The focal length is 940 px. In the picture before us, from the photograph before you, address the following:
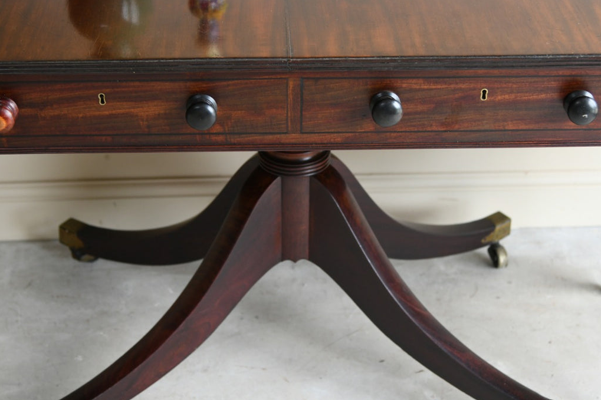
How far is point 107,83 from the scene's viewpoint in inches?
49.2

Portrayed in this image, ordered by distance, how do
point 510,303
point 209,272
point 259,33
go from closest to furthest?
point 259,33, point 209,272, point 510,303

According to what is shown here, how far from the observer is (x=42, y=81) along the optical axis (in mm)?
1242

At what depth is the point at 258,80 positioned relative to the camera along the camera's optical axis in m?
1.25

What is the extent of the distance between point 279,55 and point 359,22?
14 centimetres

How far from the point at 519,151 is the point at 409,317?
630 millimetres

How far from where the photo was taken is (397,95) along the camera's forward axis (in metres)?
1.27

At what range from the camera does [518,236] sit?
7.28ft

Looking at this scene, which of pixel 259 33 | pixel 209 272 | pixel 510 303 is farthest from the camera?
pixel 510 303

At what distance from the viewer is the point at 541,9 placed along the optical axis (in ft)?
4.35

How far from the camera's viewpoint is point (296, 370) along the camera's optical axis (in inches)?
72.9

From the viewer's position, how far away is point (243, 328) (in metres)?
1.96

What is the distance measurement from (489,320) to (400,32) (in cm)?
89

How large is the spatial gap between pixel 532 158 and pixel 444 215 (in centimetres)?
24

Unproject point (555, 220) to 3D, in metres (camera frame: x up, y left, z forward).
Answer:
(-0.05, -0.61, 2.23)

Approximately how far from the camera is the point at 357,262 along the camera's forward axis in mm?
1688

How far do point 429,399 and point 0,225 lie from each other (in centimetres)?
106

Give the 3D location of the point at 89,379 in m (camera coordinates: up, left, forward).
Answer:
(-0.34, 0.40, 1.82)

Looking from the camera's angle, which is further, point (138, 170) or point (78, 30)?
point (138, 170)

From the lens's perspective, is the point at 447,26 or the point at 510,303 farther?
the point at 510,303

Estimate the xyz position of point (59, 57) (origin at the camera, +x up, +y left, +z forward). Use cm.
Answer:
(18, 31, 122)

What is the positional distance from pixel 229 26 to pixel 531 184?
3.67 ft

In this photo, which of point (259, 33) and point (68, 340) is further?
point (68, 340)
